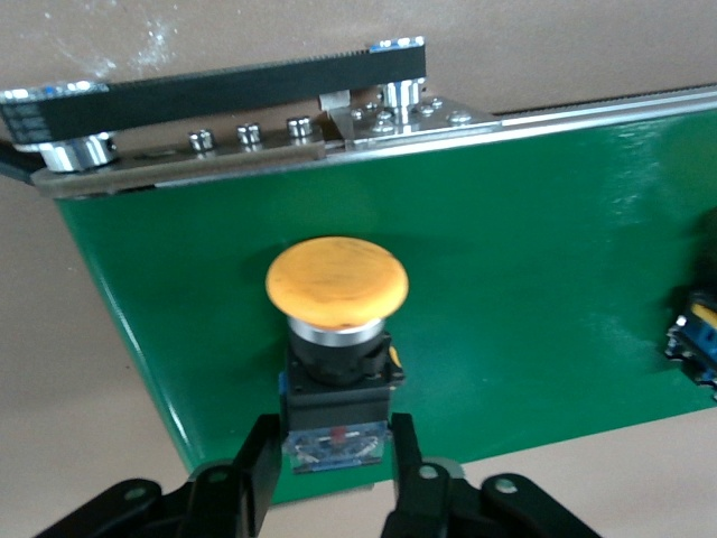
> Ranking the surface at x=176, y=108 and the surface at x=542, y=351 by distance from the camera, which comes out farther? Format: JSON
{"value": "surface at x=542, y=351"}
> Next: the surface at x=607, y=181 or the surface at x=55, y=92, which is closer to the camera? Format: JSON
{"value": "surface at x=55, y=92"}
> The surface at x=607, y=181 is how far from the surface at x=220, y=231 (centimeters)? Format: JSON
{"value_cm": 12.6}
> What's the z-distance of the surface at x=567, y=116 from the camera (centimeters)? Format: JSON
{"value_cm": 13.7}
> How far from the camera would you say the surface at x=220, y=231 is (centimeters)? Format: JSON
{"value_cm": 12.9}
> At what distance from the camera does the surface at x=131, y=193 appear (centimeters)? Format: JSON
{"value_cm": 12.0}
